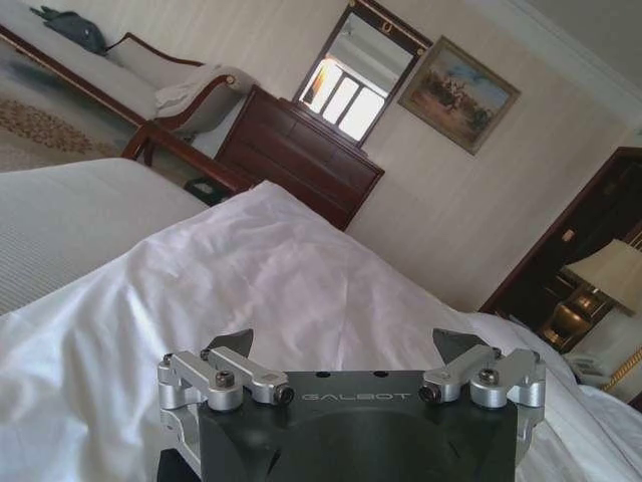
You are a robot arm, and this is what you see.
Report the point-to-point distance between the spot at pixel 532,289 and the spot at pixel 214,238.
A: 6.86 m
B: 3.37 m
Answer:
B
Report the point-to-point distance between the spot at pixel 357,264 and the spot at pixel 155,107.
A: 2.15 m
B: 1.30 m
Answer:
A
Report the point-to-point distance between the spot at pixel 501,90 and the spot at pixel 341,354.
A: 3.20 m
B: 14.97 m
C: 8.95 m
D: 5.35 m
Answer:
A
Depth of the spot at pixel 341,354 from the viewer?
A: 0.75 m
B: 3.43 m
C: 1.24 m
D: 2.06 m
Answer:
A
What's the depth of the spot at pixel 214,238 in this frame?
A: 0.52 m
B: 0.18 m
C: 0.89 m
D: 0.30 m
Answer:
C
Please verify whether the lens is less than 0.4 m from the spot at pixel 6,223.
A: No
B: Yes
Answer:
A
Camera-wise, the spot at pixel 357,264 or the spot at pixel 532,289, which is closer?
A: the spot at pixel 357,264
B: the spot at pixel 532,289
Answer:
A
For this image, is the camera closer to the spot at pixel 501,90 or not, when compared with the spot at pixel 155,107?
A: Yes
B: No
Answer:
B
